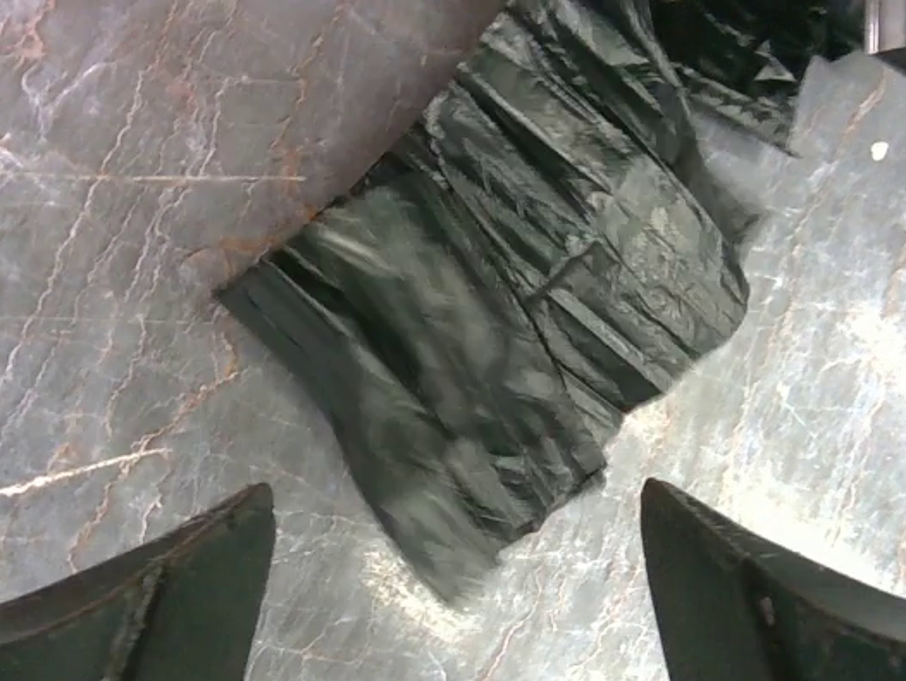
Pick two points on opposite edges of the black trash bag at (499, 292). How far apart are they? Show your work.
Real size ≈ 14.7 cm
Edge pixels: (342, 448), (687, 107)
Apparent size = sqrt((687 - 342)^2 + (448 - 107)^2) = 485 px
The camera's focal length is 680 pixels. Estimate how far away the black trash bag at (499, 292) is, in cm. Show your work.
Depth = focal length * real size / apparent size = 680 * 14.7 / 485 = 20.6 cm
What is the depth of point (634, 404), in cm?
21.7
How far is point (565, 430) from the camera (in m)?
0.206
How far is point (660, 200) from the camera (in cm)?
20.3
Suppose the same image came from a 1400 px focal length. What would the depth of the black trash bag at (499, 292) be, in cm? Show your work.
Depth = focal length * real size / apparent size = 1400 * 14.7 / 485 = 42.4 cm
